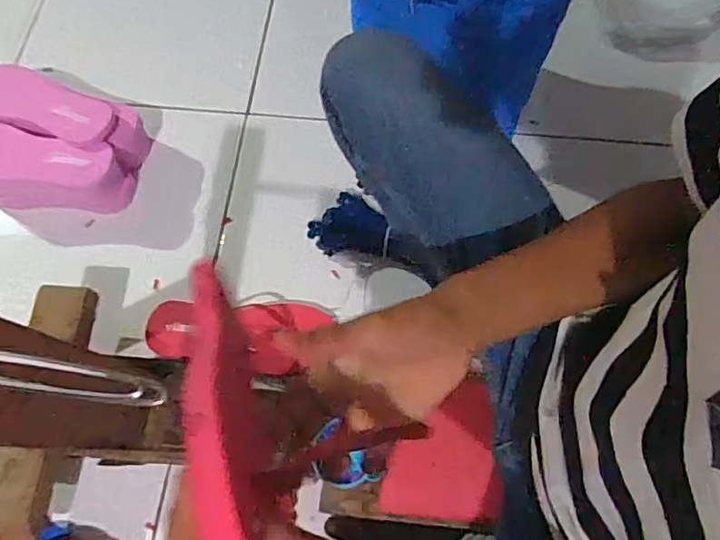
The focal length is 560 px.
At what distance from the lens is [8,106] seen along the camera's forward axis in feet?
2.597

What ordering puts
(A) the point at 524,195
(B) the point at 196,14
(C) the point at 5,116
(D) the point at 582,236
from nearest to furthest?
(D) the point at 582,236 → (A) the point at 524,195 → (C) the point at 5,116 → (B) the point at 196,14

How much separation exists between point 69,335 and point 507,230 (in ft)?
1.718

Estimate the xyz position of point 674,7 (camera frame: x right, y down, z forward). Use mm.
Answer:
(516, -432, 873)

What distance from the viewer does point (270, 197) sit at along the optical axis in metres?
0.824

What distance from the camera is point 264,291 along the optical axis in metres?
0.786

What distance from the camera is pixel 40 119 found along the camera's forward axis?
0.784 m

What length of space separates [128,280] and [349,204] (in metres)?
0.328

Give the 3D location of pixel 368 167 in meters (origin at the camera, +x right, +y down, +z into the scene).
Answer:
(0.009, -0.108, 0.584)

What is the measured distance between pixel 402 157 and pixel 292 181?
1.007 feet

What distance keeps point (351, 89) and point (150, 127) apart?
44.3 cm

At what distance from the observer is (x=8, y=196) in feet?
2.611

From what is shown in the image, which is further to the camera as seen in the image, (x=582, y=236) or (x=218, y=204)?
(x=218, y=204)

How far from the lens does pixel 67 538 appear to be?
26.96 inches

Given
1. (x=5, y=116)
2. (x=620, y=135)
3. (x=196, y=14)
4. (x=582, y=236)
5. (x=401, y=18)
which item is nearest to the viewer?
(x=582, y=236)

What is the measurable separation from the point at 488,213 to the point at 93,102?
0.564 metres

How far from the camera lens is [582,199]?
2.656 ft

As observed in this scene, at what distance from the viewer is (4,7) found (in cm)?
106.9

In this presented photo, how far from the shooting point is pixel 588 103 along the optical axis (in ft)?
2.855

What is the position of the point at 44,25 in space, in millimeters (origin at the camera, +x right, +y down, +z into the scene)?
(-619, -482, 1128)

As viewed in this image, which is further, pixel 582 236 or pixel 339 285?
pixel 339 285

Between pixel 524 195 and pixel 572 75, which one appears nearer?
pixel 524 195

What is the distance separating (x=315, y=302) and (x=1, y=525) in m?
0.429
